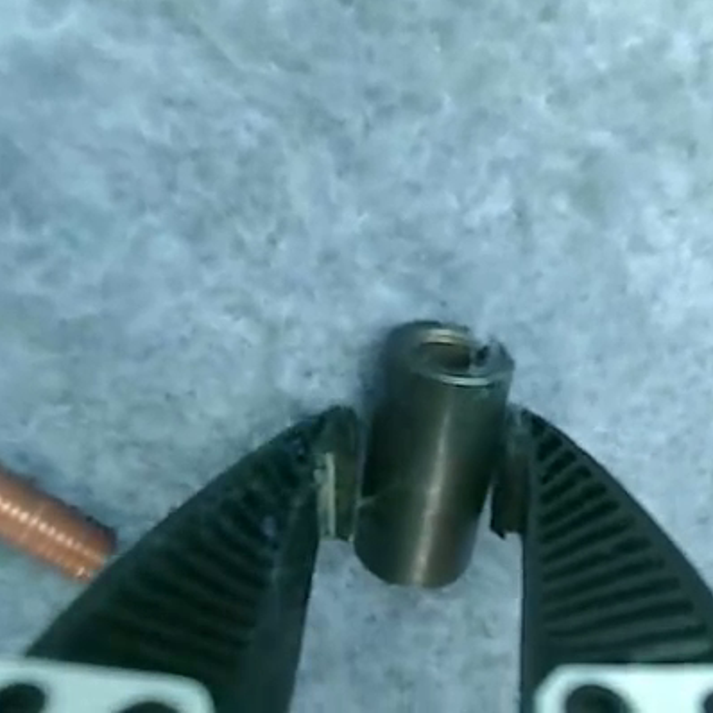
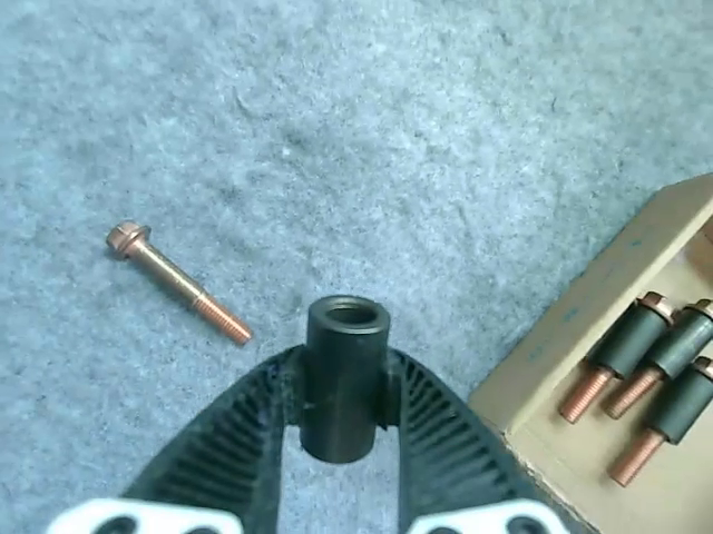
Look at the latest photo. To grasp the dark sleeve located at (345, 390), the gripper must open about 0.7 inches.
